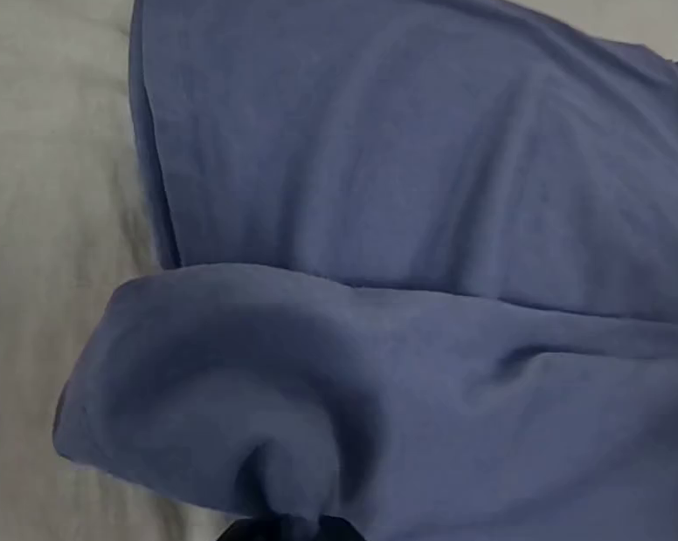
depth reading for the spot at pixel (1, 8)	19.0 cm
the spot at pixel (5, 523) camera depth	11.8 cm
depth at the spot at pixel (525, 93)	25.8 cm
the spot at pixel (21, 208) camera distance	15.9 cm
